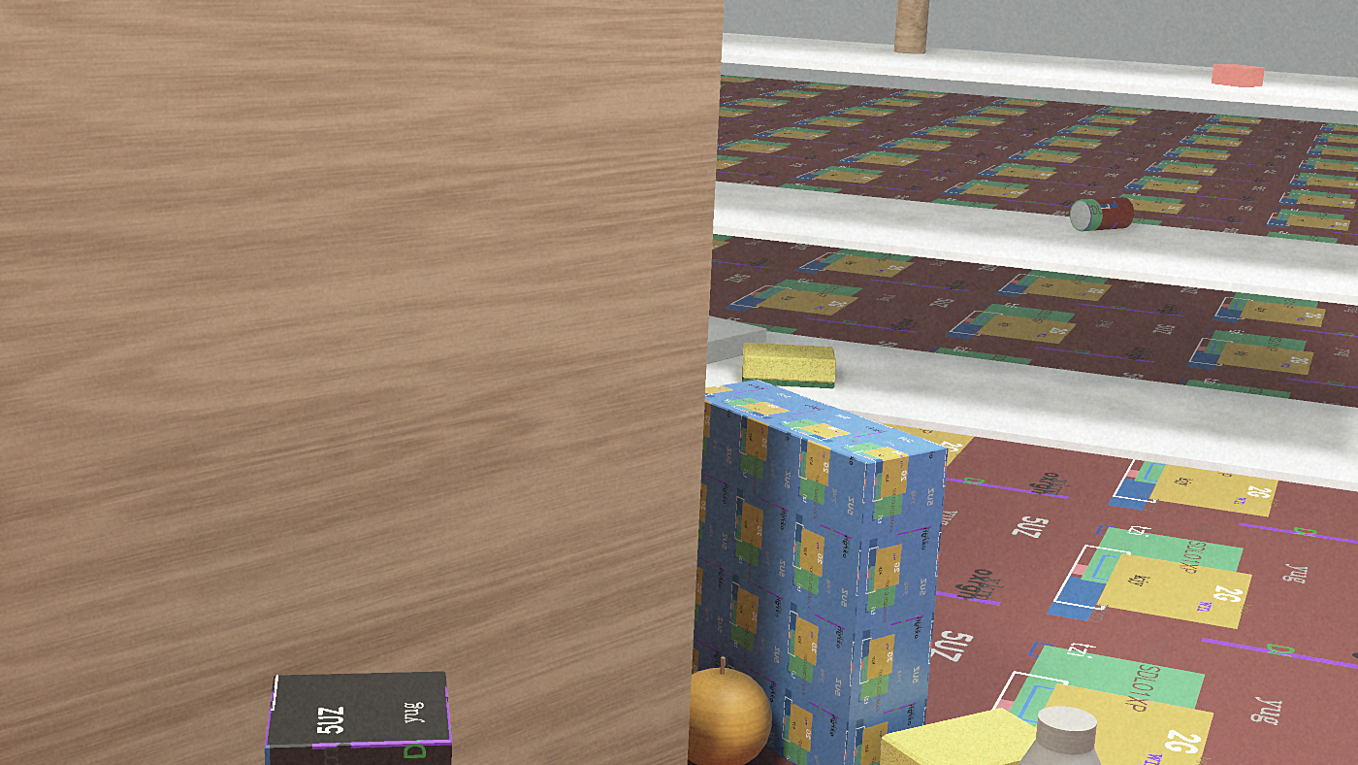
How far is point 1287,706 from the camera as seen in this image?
121.2cm

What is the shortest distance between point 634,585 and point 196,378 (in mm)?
300

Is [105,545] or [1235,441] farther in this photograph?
[1235,441]

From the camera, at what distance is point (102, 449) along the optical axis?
72.1 cm

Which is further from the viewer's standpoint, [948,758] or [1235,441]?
[1235,441]

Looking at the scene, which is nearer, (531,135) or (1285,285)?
(531,135)

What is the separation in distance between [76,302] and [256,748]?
223 mm

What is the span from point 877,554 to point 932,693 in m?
0.21

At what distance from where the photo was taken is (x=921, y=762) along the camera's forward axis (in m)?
1.03

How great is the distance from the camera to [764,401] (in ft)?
3.71

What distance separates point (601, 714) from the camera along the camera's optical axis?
0.97 m

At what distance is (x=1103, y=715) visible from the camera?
118.4cm

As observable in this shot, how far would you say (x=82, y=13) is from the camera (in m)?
0.68

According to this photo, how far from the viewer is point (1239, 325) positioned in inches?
93.04

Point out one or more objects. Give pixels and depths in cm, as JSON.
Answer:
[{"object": "box", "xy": [818, 567], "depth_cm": 105.8}]

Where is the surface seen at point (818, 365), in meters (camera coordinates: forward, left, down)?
(1.923, -0.146, -0.018)

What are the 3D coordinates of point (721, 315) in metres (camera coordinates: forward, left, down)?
(2.291, -0.053, -0.084)

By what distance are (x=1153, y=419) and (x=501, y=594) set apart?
1.12 meters
